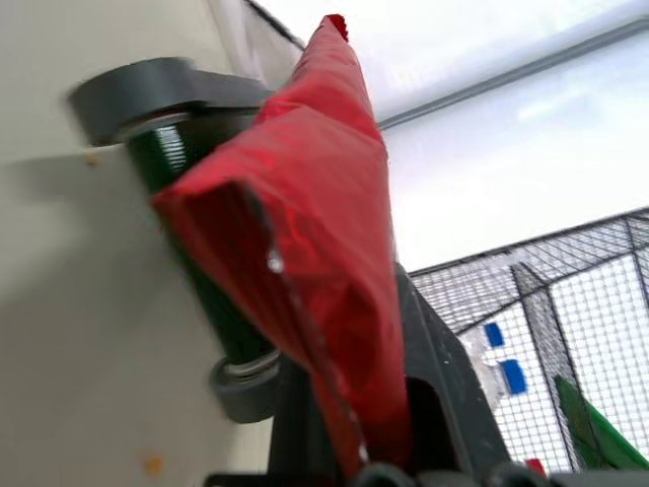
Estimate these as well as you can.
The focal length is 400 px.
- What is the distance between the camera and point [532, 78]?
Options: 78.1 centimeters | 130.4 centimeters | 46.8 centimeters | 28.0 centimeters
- 78.1 centimeters
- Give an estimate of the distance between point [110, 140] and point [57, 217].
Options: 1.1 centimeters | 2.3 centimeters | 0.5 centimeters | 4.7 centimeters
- 4.7 centimeters
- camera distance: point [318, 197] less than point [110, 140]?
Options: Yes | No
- Yes
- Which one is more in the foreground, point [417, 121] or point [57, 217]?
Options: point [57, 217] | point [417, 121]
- point [57, 217]
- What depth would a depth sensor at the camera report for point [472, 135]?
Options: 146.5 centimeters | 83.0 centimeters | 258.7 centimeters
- 83.0 centimeters
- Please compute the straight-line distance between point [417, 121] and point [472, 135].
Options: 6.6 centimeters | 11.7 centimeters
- 11.7 centimeters
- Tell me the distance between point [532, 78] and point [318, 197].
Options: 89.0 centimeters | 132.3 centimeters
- 89.0 centimeters
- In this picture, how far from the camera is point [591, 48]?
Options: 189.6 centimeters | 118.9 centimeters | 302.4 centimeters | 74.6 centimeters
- 74.6 centimeters
